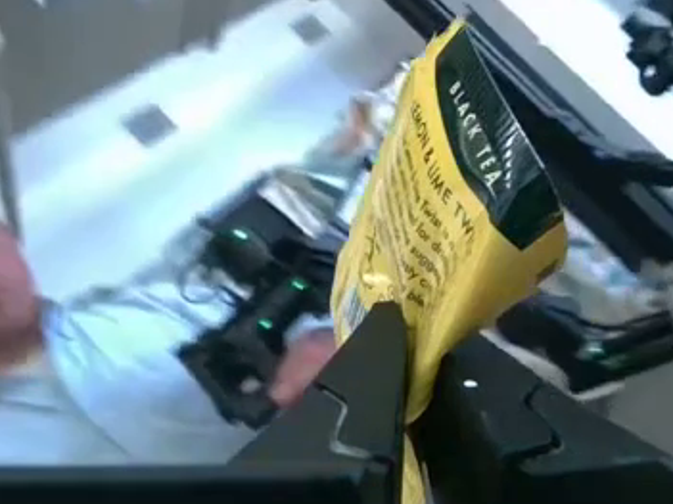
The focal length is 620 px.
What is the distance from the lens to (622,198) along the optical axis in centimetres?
61.8

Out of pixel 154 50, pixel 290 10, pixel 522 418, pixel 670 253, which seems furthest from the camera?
pixel 290 10

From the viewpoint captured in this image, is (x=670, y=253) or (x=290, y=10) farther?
(x=290, y=10)

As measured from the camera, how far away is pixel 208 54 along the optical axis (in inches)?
158.18

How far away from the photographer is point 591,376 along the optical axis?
32.56 inches

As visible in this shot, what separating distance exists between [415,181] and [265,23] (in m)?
4.474

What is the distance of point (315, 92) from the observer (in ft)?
13.501

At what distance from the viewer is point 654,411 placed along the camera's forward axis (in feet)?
2.196

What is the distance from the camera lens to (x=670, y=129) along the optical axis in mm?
3259

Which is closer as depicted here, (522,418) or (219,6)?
(522,418)

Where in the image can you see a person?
(39, 340)

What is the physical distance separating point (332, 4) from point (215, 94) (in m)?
1.270

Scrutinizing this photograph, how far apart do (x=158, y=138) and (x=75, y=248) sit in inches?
31.79

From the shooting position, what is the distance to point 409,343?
9.4 cm

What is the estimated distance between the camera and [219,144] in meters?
3.736

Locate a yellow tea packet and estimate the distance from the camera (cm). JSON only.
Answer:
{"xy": [451, 177], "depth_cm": 9.1}

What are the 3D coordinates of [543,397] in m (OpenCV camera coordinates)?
(0.024, 0.017, 0.071)

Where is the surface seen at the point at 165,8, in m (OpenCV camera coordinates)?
(-0.968, -1.389, 3.536)

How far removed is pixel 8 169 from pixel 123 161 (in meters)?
0.680
